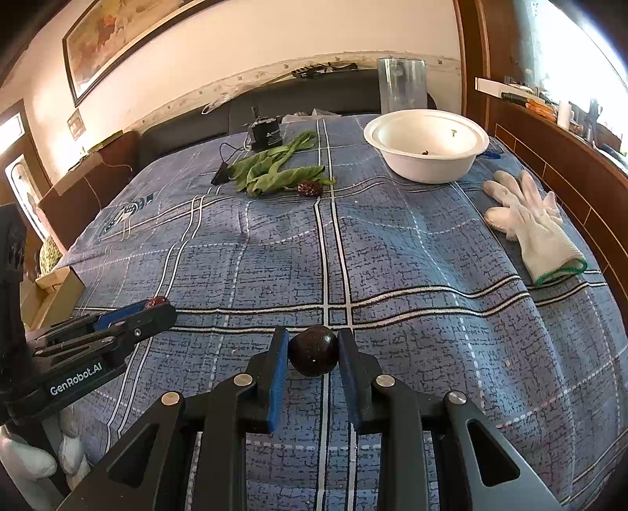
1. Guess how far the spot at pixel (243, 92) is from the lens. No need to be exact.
approx. 100 cm
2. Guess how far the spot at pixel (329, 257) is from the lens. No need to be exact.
approx. 17 cm
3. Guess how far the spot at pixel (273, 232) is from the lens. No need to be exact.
approx. 20 cm
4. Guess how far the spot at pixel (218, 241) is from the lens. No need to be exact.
approx. 21 cm
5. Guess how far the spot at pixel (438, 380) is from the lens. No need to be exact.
approx. 10 cm
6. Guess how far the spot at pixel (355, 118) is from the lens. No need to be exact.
approx. 43 cm
